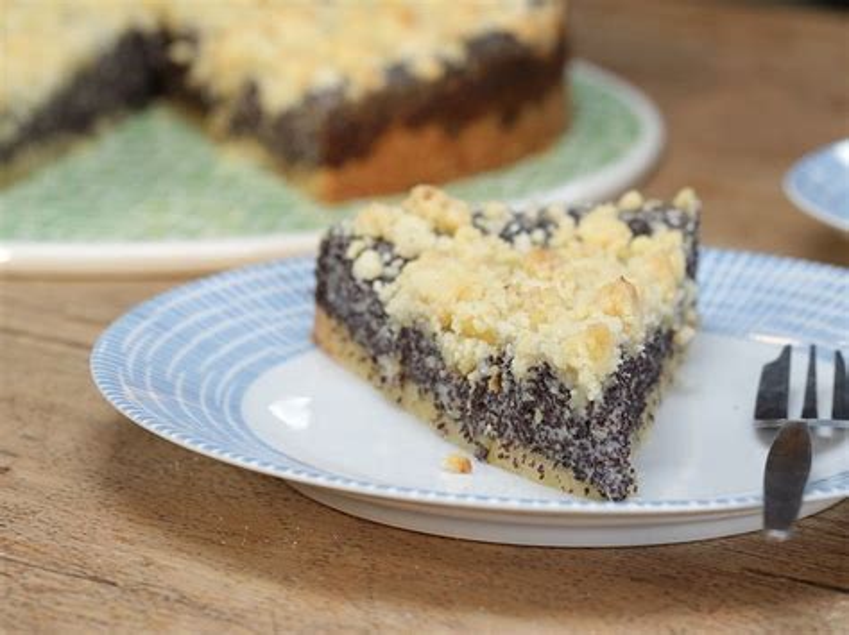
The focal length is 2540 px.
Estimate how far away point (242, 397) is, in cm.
66.8
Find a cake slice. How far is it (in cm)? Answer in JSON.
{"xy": [518, 322], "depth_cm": 62.6}
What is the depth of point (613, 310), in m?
0.625
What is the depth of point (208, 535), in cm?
62.2
